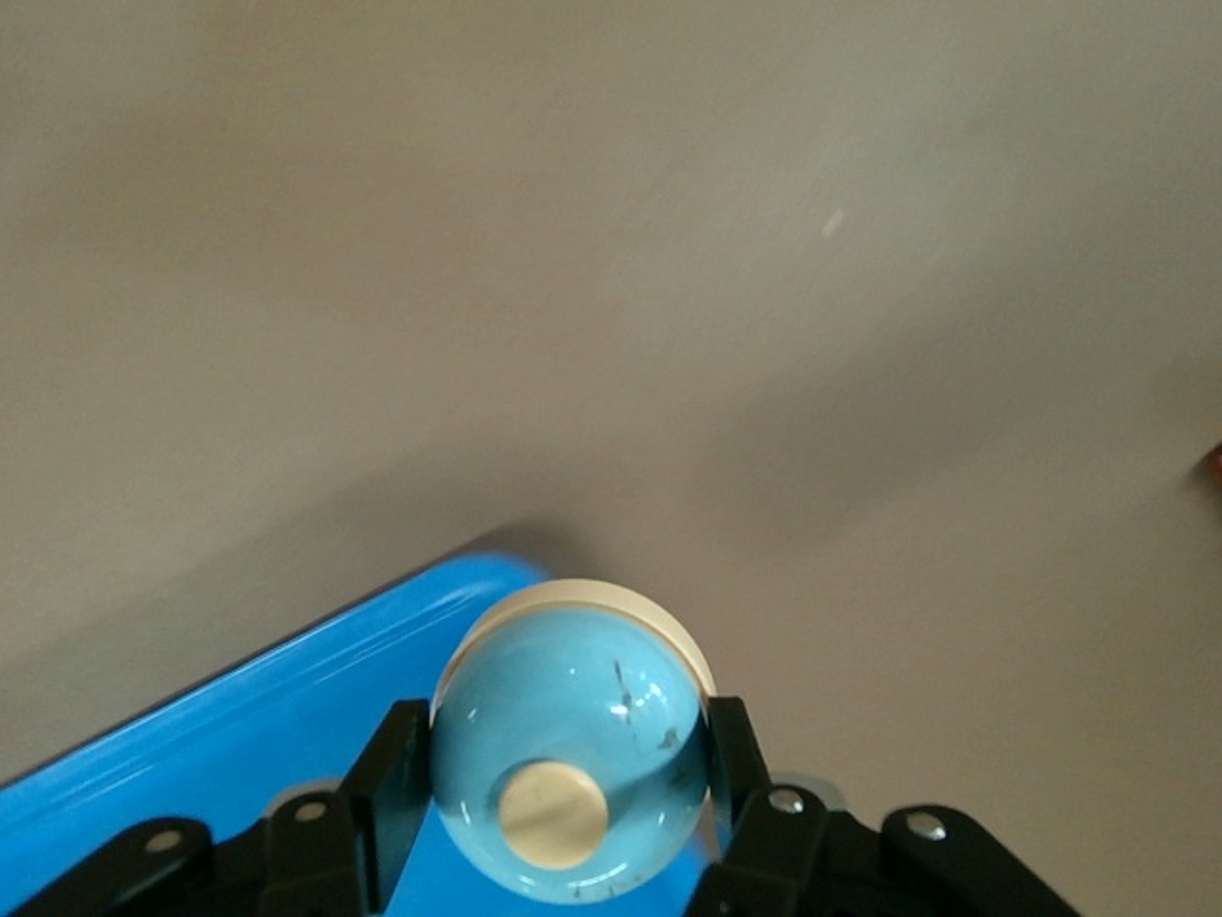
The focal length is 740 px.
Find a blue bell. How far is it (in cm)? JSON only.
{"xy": [569, 757], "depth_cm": 13.2}
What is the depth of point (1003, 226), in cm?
31.1
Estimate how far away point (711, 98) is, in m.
0.301
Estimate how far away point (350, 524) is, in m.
0.315
